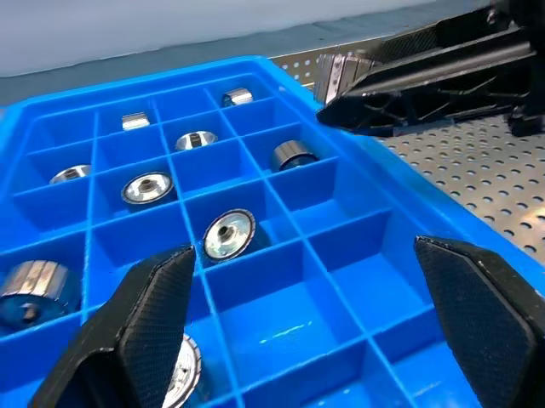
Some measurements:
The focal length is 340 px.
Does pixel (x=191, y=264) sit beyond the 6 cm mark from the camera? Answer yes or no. Yes.
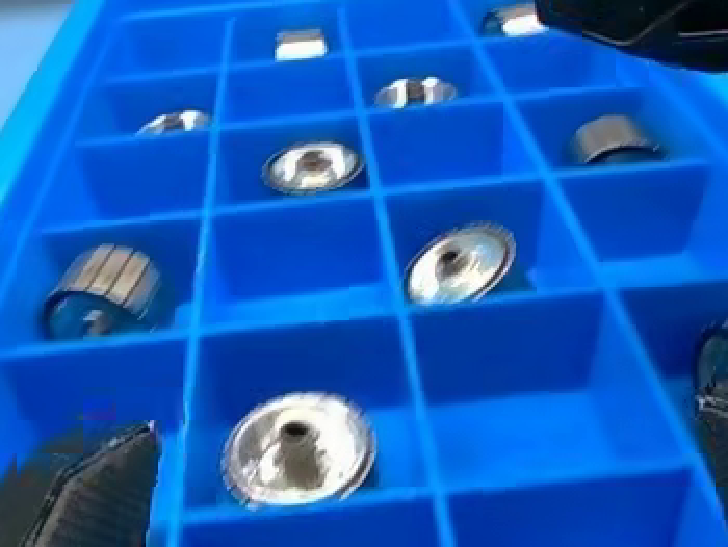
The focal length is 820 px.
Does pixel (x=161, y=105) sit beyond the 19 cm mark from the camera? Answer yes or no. Yes.
